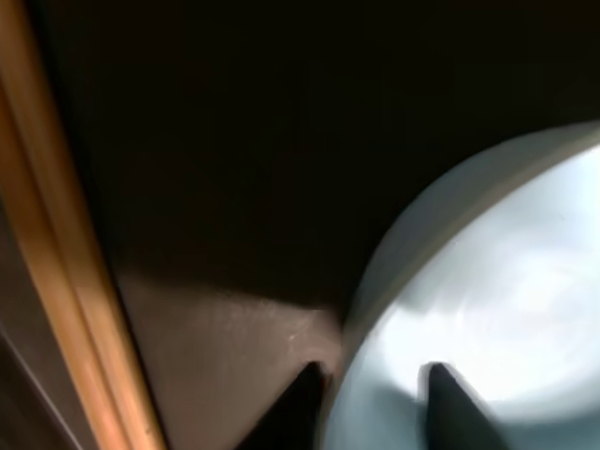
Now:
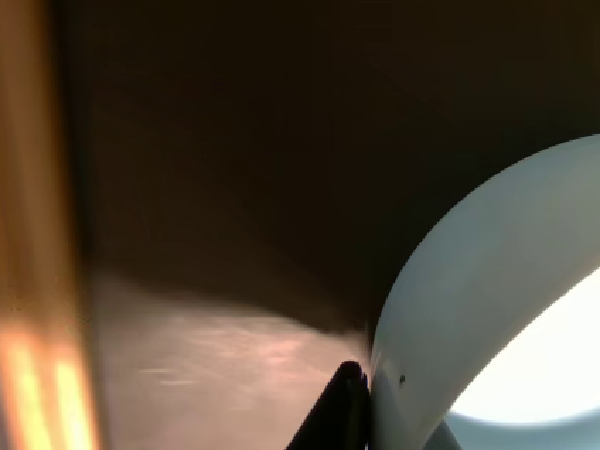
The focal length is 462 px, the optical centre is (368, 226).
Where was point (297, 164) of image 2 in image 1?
[258, 153]
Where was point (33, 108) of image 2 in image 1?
[40, 143]
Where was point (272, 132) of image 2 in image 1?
[229, 128]
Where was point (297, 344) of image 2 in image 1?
[304, 322]
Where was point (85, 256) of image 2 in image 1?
[103, 260]
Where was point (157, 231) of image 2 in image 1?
[155, 230]
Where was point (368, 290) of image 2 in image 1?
[354, 261]
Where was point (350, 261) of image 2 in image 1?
[329, 235]
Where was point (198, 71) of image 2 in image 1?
[157, 88]
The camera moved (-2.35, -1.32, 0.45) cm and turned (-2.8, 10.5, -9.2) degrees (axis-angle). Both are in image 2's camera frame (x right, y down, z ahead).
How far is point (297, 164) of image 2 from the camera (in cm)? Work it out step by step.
Match in image 1: (258, 153)
Lens distortion: small
With the camera's turn undone = (258, 153) rotated by (2.8, -10.5, 9.2) degrees = (178, 99)
Parallax in x = 178 - 297 = -119 px
Pixels from centre = 178 - 368 = -190 px
Depth = (focal length * move right - pixels from centre * move ahead) / parallax = (462 * (-2.35) - (-190) * 0.45) / (-119) = (-1085.7 - (-85.5)) / (-119) = -1000.2 / (-119) = 8.4 cm
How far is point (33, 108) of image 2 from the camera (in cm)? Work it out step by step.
Match in image 1: (40, 143)
Lens distortion: small
With the camera's turn undone = (40, 143) rotated by (2.8, -10.5, 9.2) degrees = (-90, 35)
Parallax in x = -90 - 33 = -123 px
Pixels from centre = -90 - 368 = -458 px
Depth = (focal length * move right - pixels from centre * move ahead) / parallax = (462 * (-2.35) - (-458) * 0.45) / (-123) = (-1085.7 - (-206.1)) / (-123) = -879.6 / (-123) = 7.2 cm
